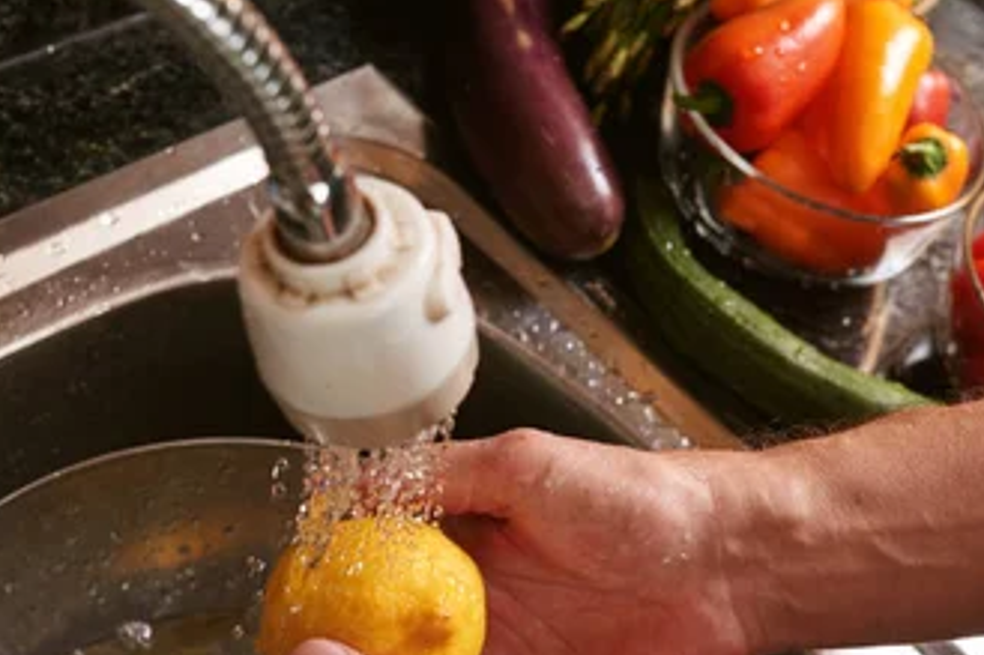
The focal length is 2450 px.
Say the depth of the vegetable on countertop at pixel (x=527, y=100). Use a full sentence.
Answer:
The vegetable on countertop at pixel (x=527, y=100) sits 45 in from the camera.
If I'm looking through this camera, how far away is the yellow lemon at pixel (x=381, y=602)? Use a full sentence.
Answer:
Measured from the camera, the yellow lemon at pixel (x=381, y=602) is 37 in away.
